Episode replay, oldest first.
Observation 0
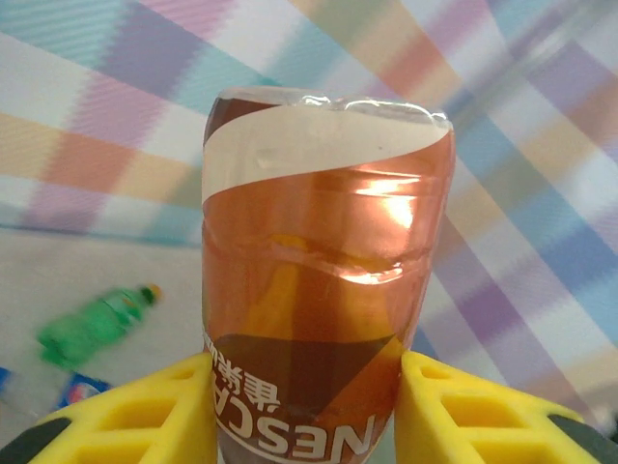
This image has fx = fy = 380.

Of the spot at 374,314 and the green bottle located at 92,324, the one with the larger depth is the green bottle located at 92,324.
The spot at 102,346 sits 45.1 centimetres from the camera.
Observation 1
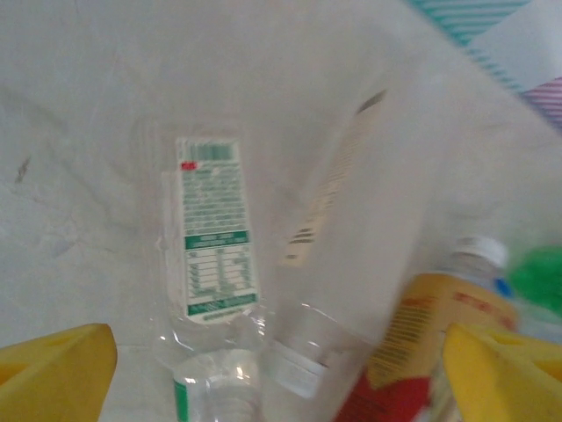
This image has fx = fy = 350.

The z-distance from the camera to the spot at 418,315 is 20.2 centimetres.
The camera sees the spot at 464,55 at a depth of 30.9 centimetres.
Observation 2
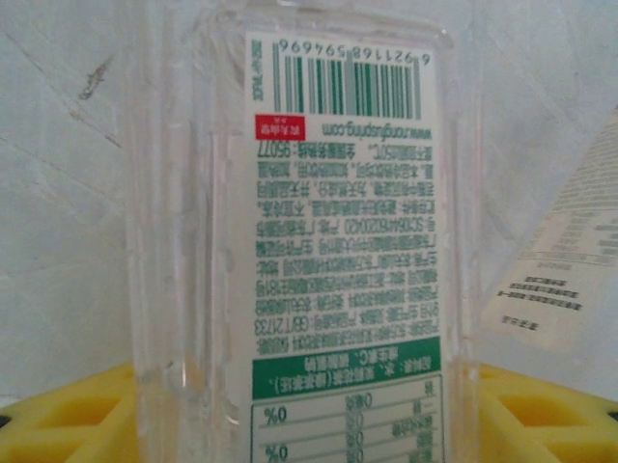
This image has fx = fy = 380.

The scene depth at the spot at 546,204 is 16.0 centimetres.
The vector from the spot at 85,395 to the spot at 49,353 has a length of 3.3 centimetres.
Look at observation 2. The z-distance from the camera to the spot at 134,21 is 10.2 centimetres.
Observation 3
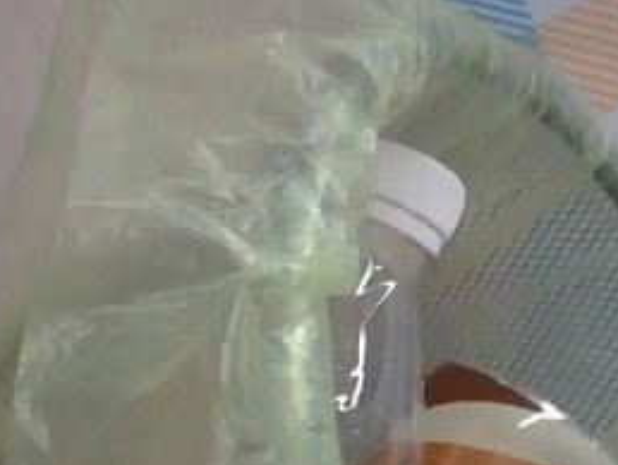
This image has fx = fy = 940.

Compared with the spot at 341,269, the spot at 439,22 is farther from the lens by 6.4 centimetres.
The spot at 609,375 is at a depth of 31.0 centimetres.
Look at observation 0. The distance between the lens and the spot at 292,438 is 8.0 centimetres.
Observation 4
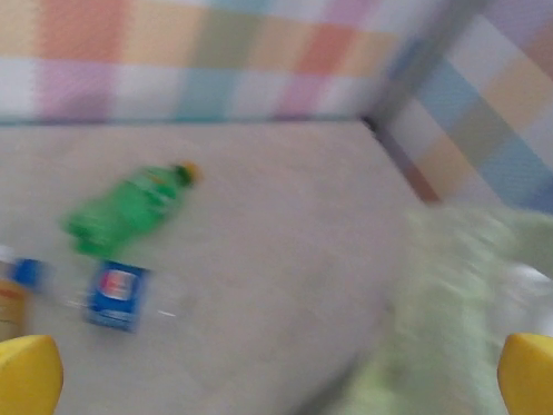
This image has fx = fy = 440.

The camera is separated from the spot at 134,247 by 46.8 centimetres.
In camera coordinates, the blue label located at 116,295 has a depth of 37.2 centimetres.
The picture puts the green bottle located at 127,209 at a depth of 42.9 centimetres.
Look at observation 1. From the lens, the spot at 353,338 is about 17.4 centimetres away.
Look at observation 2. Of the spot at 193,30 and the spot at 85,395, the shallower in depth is the spot at 85,395.
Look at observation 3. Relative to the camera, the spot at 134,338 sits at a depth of 11.6 centimetres.
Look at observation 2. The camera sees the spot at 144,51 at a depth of 10.3 centimetres.
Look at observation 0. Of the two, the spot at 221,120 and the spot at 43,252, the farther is the spot at 43,252.
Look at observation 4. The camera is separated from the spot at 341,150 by 73.7 centimetres.
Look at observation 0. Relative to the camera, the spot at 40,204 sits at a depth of 50.7 centimetres.
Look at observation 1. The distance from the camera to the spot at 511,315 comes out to 19.6 centimetres.
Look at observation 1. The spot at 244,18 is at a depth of 22.4 centimetres.
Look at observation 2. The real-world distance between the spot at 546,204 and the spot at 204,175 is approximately 14.1 centimetres.
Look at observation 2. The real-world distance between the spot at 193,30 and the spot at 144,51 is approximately 1.5 centimetres.
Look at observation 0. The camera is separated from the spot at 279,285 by 7.4 centimetres.
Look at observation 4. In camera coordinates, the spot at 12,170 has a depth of 46.3 centimetres.
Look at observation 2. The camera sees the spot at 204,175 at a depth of 10.7 centimetres.
